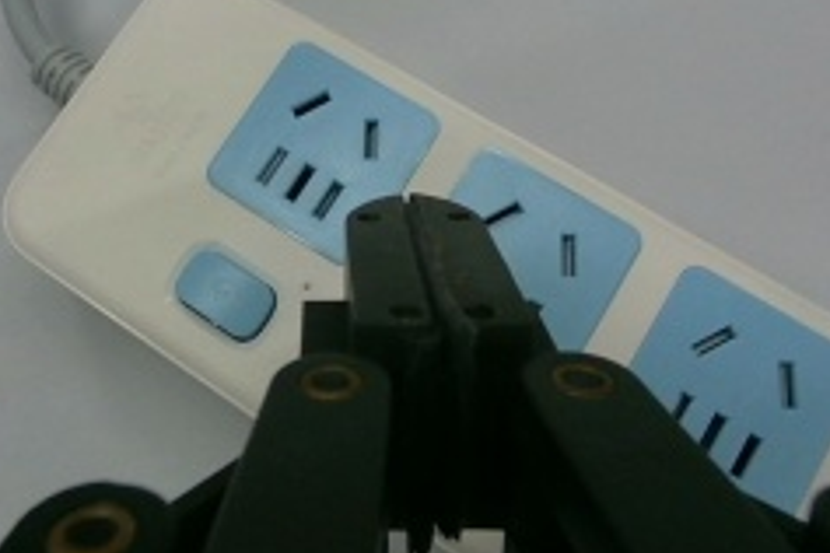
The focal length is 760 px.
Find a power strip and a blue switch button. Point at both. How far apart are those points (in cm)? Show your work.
Power strip: pixel (236, 127), depth ~ 14.8 cm
Blue switch button: pixel (225, 295), depth ~ 13.9 cm
Difference across the image ~ 3.2 cm
Depth difference = 14.8 - 13.9 = 0.9 cm
Total distance = sqrt(difference across the image**2 + depth difference**2) = sqrt(3.2**2 + 0.9**2) = 3.3 cm
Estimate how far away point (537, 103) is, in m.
0.176
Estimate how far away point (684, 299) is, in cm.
13.3
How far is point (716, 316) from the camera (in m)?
0.132
